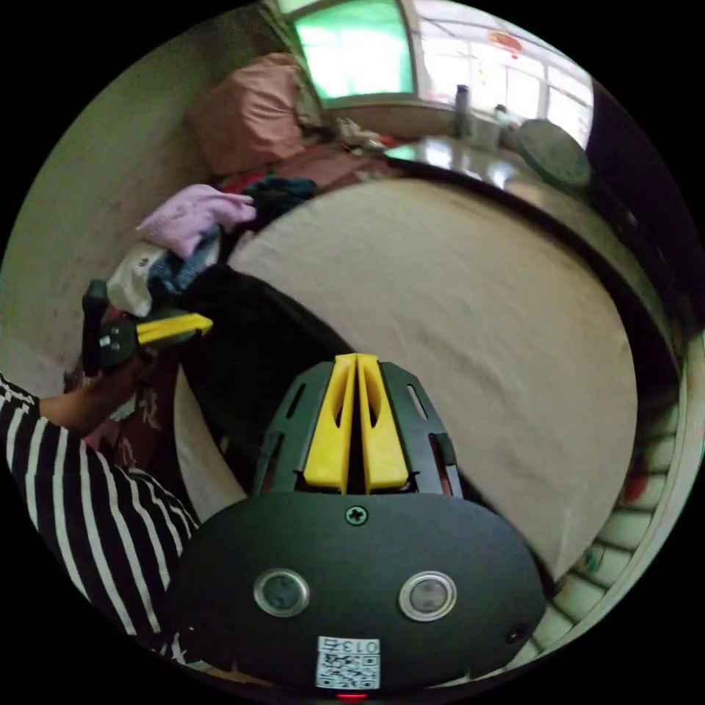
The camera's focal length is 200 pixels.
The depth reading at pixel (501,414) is 24.2 centimeters.
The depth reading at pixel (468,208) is 38.4 centimeters.
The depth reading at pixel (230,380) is 31.3 centimeters.
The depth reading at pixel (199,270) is 41.0 centimeters.
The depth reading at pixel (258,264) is 42.2 centimeters.
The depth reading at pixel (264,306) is 33.8 centimeters.
